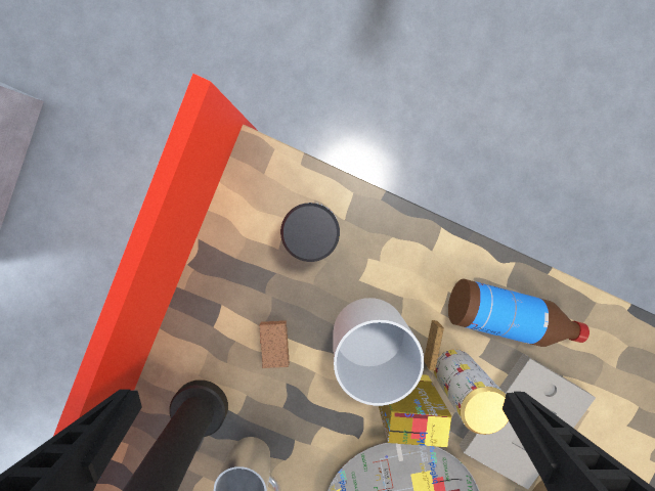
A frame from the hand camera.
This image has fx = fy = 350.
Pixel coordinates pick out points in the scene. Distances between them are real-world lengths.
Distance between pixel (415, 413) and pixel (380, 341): 124 mm
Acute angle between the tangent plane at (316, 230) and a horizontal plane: 0 degrees
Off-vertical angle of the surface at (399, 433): 90 degrees
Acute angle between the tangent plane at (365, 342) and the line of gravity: 90 degrees
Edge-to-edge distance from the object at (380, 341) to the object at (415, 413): 9 mm
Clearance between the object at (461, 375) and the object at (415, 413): 9 mm
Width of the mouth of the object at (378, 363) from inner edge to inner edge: 111 mm
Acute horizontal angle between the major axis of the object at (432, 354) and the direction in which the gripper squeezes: 81 degrees
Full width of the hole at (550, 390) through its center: 21 mm
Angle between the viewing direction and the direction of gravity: 7 degrees
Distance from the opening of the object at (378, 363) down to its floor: 102 mm
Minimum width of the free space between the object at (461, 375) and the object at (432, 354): 8 mm
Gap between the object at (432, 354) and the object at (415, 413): 24 mm
